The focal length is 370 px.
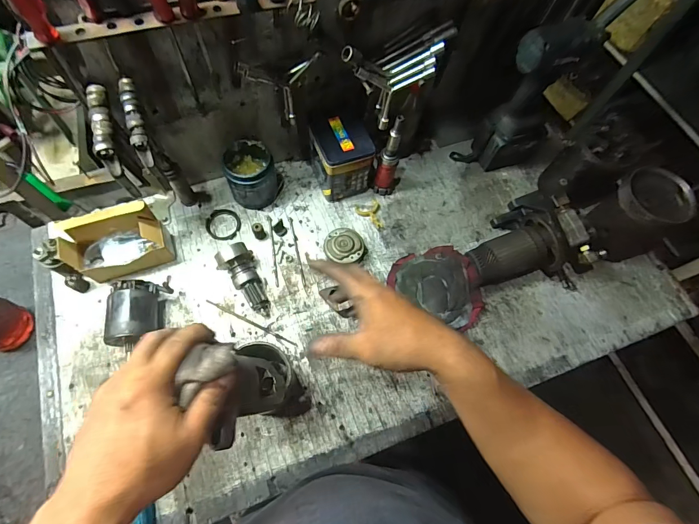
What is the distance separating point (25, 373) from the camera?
2.027 ft

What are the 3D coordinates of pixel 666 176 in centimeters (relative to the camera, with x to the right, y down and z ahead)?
(53.7, -14.5, 63.3)

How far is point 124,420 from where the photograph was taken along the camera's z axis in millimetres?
270

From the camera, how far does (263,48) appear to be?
0.533 m

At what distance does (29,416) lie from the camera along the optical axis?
1.924 ft

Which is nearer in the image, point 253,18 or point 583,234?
point 253,18

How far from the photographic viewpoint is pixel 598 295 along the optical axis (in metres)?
0.716

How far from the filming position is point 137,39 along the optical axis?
1.481ft

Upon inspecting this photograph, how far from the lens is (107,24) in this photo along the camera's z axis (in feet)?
1.366

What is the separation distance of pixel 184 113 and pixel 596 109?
1403 mm

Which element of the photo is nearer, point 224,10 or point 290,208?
point 224,10

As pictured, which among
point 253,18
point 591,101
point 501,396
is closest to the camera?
point 501,396

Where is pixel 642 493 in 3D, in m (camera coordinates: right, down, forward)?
(0.265, 0.210, 0.335)

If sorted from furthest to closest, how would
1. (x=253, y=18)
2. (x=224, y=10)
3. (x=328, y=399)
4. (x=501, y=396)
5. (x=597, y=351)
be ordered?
(x=597, y=351)
(x=328, y=399)
(x=253, y=18)
(x=224, y=10)
(x=501, y=396)

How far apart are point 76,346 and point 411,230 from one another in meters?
0.629

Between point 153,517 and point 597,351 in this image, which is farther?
point 597,351

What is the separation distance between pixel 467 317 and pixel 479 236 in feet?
0.581

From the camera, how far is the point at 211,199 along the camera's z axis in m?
0.733

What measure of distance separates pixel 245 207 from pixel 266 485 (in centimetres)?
48.7

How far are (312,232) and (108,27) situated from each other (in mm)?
418

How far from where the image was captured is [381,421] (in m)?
0.591

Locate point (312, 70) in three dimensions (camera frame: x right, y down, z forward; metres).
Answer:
(-0.062, -0.315, 0.603)

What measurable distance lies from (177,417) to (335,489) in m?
0.186
